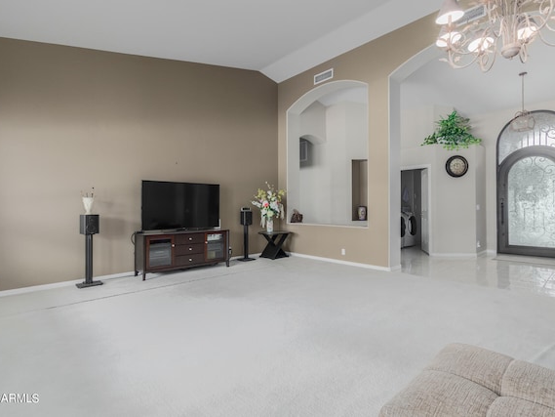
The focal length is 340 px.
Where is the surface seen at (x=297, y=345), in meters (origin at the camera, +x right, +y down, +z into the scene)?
(0.15, 1.07, 2.63)

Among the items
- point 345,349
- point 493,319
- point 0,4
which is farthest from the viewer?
point 0,4

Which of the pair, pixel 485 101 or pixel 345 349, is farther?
pixel 485 101

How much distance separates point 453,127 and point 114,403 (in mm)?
7307

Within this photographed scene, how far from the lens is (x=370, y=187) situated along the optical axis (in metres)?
5.53

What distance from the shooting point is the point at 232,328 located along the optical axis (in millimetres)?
3001

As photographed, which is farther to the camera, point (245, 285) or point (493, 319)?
point (245, 285)

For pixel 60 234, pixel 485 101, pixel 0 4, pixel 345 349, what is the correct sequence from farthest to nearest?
pixel 485 101
pixel 60 234
pixel 0 4
pixel 345 349

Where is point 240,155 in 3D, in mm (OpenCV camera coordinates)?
(-721, -1029, 6583)

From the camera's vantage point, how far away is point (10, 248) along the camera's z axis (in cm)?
443

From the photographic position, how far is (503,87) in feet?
20.1

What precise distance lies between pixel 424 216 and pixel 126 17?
6637mm

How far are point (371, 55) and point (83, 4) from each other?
4092 mm

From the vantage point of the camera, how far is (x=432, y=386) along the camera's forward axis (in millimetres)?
1305

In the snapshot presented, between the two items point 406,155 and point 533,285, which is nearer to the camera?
point 533,285

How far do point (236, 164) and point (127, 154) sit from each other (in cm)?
199

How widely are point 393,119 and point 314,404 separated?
4606mm

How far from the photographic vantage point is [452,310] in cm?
341

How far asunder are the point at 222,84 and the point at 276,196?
2364 mm

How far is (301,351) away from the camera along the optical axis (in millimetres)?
2532

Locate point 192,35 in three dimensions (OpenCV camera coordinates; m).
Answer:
(-1.26, -2.58, 5.04)

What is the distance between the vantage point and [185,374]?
223 cm

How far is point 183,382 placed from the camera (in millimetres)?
2135
